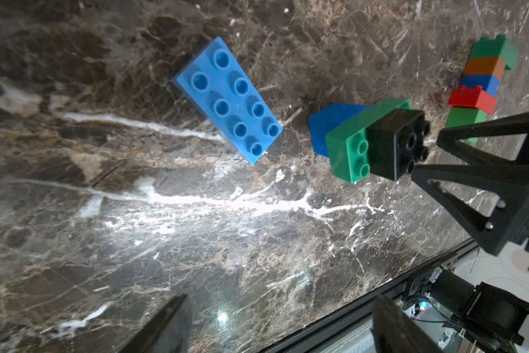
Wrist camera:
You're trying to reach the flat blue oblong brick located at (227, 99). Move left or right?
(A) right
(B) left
B
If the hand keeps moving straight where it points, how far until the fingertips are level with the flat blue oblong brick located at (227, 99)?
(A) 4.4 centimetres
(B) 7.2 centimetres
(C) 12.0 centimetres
B
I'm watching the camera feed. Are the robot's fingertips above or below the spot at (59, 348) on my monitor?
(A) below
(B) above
B
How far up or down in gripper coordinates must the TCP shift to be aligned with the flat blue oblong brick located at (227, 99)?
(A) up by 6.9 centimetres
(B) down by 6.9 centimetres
A
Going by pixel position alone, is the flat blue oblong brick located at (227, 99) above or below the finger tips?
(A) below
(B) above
B
